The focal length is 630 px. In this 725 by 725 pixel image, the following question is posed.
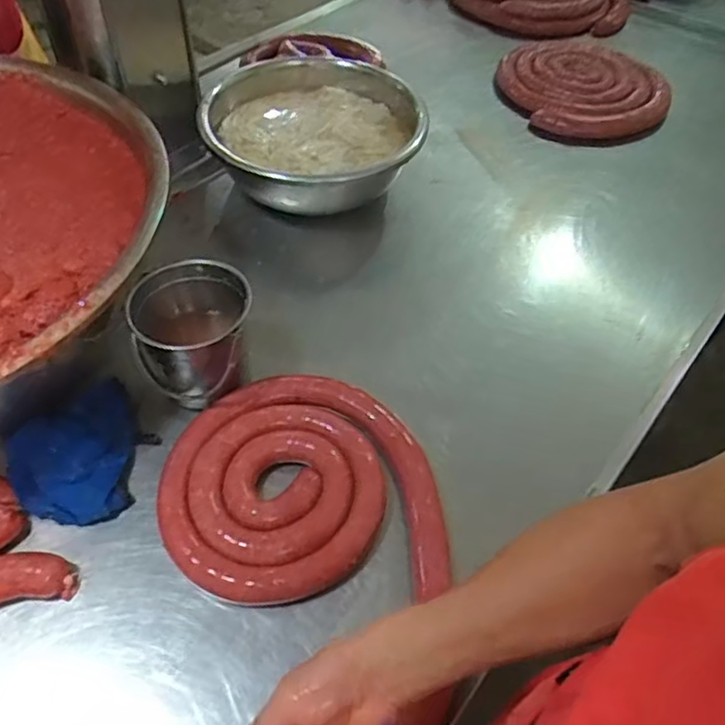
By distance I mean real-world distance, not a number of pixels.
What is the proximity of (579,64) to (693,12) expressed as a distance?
63.0 centimetres

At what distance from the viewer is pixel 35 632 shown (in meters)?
0.593

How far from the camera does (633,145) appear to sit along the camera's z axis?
1.158m

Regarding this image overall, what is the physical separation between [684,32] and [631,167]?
0.695m

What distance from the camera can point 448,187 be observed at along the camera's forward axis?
103.0 cm

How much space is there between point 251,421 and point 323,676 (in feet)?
1.042

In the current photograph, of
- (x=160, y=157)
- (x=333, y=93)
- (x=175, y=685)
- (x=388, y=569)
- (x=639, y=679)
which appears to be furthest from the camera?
(x=333, y=93)

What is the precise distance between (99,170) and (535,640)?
71.3 centimetres

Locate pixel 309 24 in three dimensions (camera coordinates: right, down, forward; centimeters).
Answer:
(-11.5, -74.3, 138.1)

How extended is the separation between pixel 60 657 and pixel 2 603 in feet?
0.239

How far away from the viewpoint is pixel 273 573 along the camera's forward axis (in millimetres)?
604

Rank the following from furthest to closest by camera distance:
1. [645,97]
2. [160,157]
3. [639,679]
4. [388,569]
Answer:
[645,97], [160,157], [388,569], [639,679]

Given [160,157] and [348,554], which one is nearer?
[348,554]

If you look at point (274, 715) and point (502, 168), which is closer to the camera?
point (274, 715)

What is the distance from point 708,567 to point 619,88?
3.806 ft

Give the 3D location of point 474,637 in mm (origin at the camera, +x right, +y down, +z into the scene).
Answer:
(79, 195, 445)

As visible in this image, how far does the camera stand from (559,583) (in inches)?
17.33

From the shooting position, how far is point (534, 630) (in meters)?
0.445

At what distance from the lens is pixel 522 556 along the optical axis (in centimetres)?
45.2

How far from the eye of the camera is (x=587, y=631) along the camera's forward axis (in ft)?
1.455

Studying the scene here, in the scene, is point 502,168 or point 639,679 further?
point 502,168

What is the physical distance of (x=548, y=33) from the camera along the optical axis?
1.427 meters

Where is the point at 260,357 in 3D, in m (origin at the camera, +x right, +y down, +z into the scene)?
(-0.136, -0.006, 0.836)
